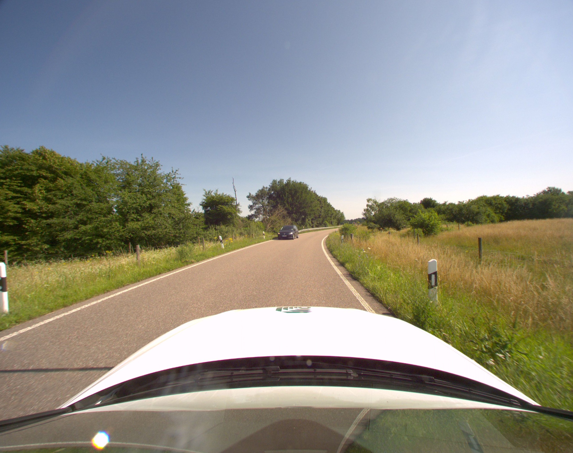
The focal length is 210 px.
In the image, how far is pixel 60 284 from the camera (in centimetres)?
638

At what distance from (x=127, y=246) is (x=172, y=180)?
792 centimetres

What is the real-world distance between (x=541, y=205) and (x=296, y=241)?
77.5 meters

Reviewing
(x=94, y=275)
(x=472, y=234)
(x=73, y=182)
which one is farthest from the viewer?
(x=472, y=234)

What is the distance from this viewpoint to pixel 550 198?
57321 millimetres

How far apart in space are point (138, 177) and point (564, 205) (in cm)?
9343

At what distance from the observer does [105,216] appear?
20.1 m

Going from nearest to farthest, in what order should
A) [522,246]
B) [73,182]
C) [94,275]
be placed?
[94,275], [522,246], [73,182]

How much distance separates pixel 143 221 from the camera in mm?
20127

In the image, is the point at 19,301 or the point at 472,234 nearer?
the point at 19,301

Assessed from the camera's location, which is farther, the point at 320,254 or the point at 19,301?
the point at 320,254

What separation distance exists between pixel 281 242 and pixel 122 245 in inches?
599

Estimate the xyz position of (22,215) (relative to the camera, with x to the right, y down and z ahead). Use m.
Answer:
(-20.00, -0.68, 16.02)

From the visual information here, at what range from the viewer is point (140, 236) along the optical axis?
71.6 feet

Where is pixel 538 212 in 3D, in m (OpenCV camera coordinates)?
(66.81, -3.38, 57.71)

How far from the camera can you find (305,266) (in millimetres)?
7745

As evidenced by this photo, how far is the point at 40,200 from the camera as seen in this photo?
16850mm

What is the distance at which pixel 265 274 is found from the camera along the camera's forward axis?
668cm

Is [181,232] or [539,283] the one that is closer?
[539,283]

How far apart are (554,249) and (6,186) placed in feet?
119

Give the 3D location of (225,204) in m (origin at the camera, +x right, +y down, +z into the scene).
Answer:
(-9.03, -2.84, 29.57)

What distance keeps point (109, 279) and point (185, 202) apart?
22.3 m

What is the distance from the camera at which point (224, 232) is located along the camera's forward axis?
25.9 m
